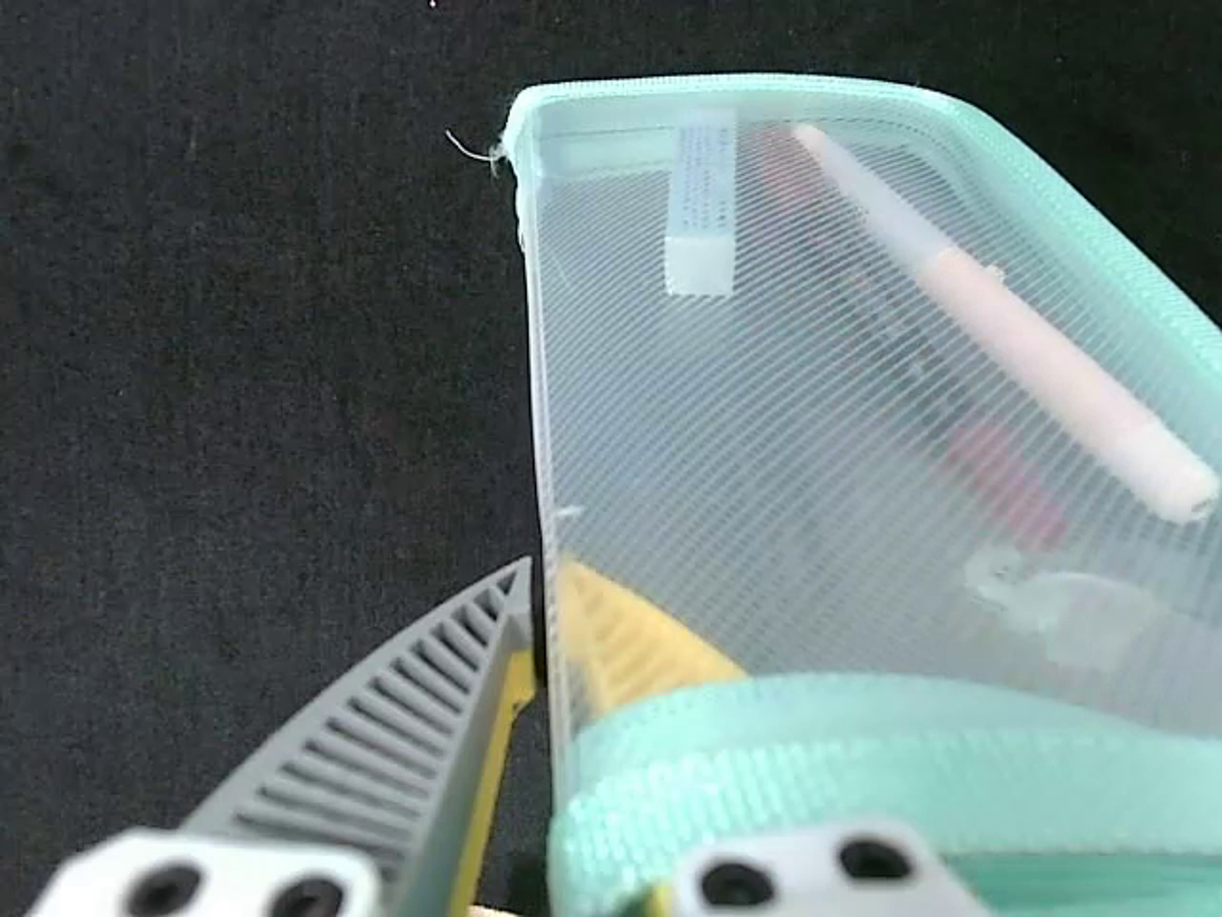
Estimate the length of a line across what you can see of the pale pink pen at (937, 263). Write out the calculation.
Physical span ≈ 13.4 cm
Opposite edges: (792, 129), (1207, 513)
Apparent span = √((1207 − 792)² + (513 − 129)²) = 565 px
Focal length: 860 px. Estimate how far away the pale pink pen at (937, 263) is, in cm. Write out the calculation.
Distance from the camera = focal length × physical span / apparent span = 860 × 13.4 / 565 = 20.4 cm
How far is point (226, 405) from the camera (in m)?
0.264
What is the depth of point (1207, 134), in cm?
25.2
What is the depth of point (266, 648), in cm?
27.1
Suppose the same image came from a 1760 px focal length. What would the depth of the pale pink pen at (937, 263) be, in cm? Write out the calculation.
Distance from the camera = focal length × physical span / apparent span = 1760 × 13.4 / 565 = 41.7 cm
